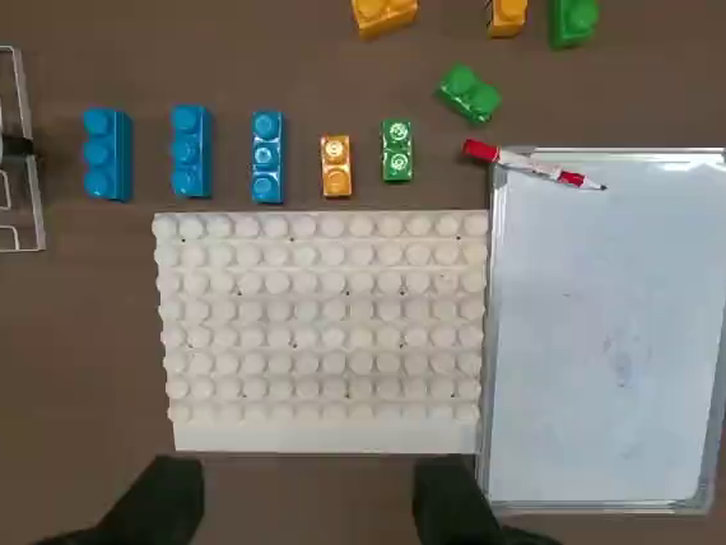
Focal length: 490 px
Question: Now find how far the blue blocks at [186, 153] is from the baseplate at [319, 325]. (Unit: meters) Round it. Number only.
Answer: 0.23

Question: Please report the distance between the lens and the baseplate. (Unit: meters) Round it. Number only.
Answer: 0.57

